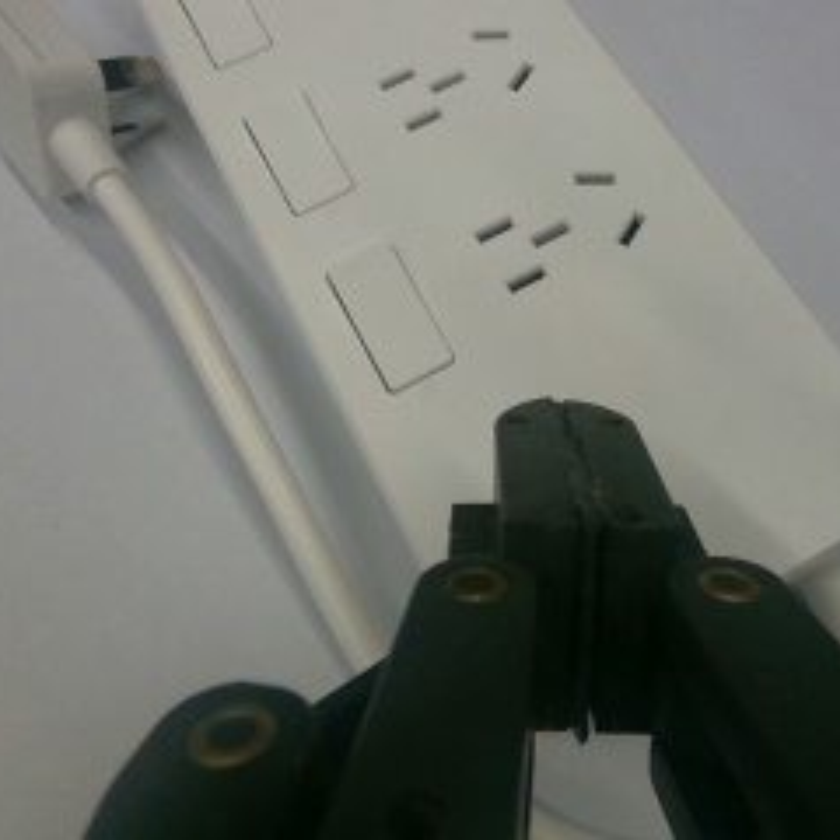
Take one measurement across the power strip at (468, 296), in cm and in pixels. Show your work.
True size: about 8.3 cm
Endpoints: (335, 398), (672, 141)
Apparent size = sqrt((672 - 335)^2 + (398 - 141)^2) = 424 px
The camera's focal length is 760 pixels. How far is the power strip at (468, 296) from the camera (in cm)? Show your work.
Distance from the camera = focal length * true size / apparent size = 760 * 8.3 / 424 = 14.9 cm
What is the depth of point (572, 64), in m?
0.16
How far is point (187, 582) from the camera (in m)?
0.15
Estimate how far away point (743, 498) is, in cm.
12.6
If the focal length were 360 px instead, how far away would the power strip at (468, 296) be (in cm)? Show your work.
Distance from the camera = focal length * true size / apparent size = 360 * 8.3 / 424 = 7.0 cm
